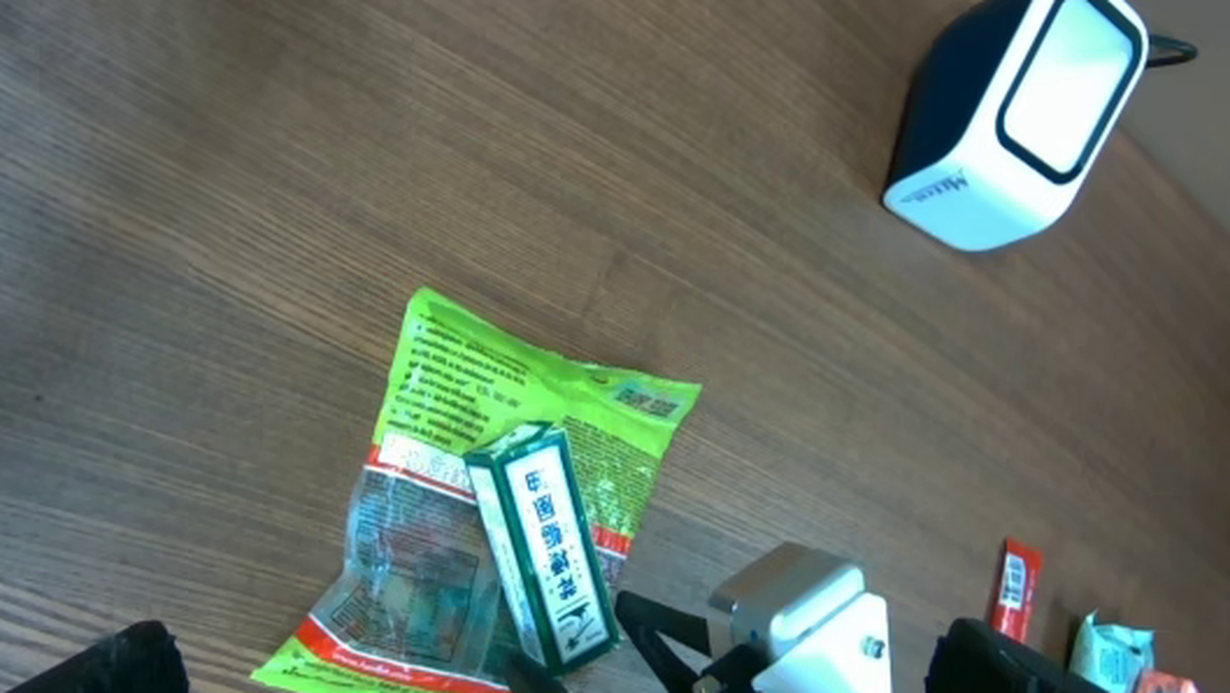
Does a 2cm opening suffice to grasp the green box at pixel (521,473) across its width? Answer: No.
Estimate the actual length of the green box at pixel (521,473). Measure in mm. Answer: 95mm.
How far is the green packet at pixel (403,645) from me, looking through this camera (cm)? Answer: 28.0cm.
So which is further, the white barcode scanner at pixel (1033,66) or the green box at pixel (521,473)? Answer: The white barcode scanner.
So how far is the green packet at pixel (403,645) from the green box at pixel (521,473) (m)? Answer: 0.077m.
